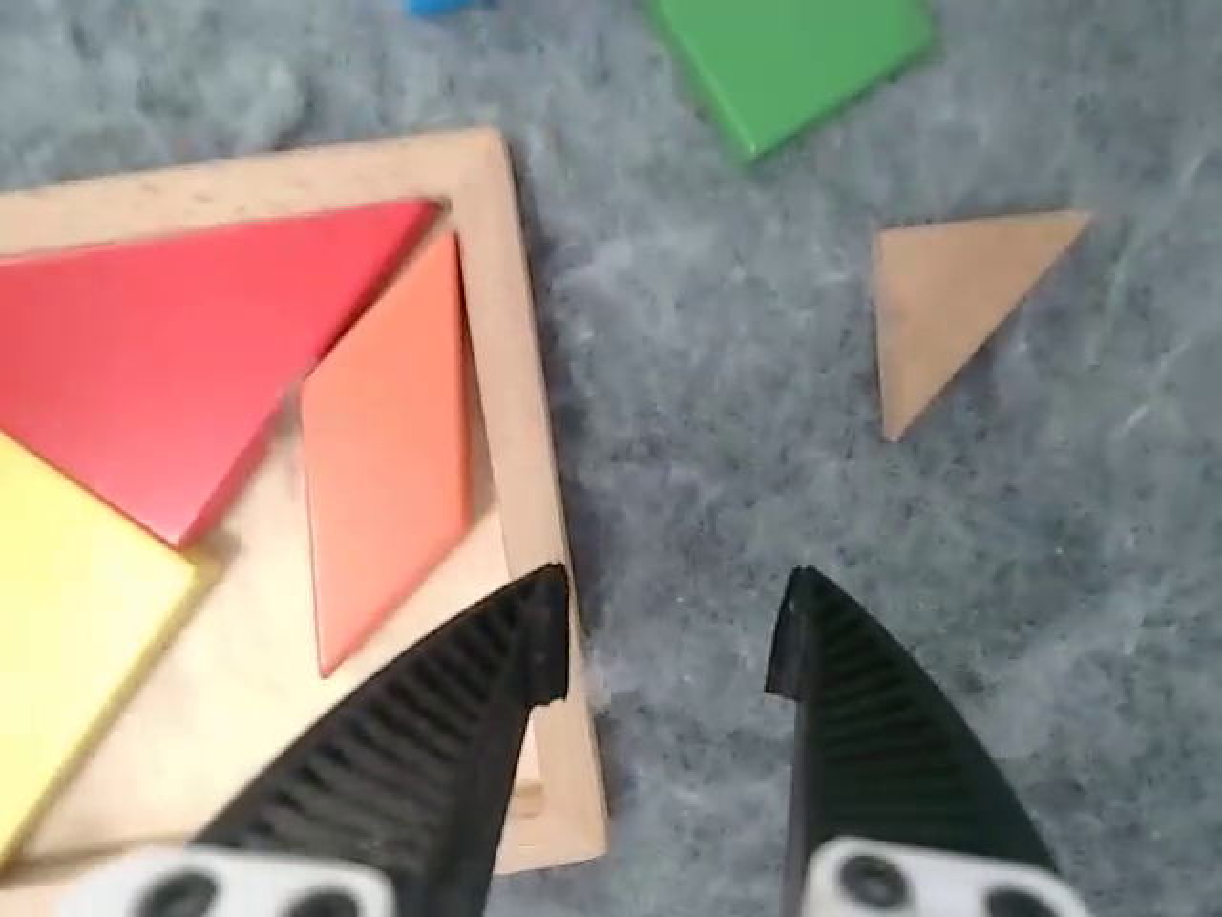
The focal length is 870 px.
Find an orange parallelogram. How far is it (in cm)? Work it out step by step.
Position in the image: (392, 447)
Edges: (302, 457), (470, 452)
Size in pixels = √((470 - 302)² + (457 - 452)²) = 168 px
Physical size ≈ 2.8 cm
Distance = focal length × physical size / size in pixels = 870 × 2.8 / 168 = 14.5 cm
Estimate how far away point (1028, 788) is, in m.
0.16
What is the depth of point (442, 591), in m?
0.15
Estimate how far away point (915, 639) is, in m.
0.16
